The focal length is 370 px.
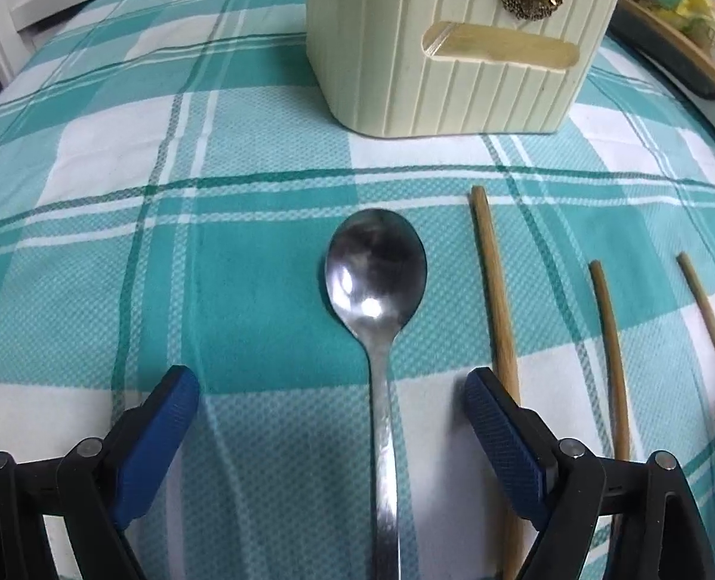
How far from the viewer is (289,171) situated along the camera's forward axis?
157mm

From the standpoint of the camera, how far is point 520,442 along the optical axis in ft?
0.256

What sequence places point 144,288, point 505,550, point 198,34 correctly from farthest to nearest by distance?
point 198,34 → point 144,288 → point 505,550

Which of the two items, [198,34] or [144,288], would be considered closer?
[144,288]

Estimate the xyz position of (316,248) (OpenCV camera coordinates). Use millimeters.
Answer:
(-15, -15, 137)

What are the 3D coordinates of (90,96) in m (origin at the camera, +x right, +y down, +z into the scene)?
(-0.190, -0.138, 0.185)

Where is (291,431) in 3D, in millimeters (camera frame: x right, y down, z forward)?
(-19, 43, 105)

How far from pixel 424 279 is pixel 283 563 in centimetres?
10.2

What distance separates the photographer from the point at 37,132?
0.165m

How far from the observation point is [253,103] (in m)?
0.180

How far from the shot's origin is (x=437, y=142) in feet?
0.577

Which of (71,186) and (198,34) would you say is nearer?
(71,186)

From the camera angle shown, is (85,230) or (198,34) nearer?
(85,230)

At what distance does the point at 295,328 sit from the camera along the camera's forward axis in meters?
0.122

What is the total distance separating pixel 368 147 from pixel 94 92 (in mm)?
208

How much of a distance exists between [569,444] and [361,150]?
14.9 cm

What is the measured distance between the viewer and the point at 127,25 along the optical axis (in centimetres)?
25.5

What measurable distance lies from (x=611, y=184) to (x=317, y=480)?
0.220 m

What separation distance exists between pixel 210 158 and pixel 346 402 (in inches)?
4.97

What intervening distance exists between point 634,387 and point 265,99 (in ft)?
0.766

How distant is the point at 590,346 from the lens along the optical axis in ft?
0.414

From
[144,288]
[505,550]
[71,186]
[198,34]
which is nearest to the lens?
[505,550]

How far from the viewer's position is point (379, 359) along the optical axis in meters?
0.119
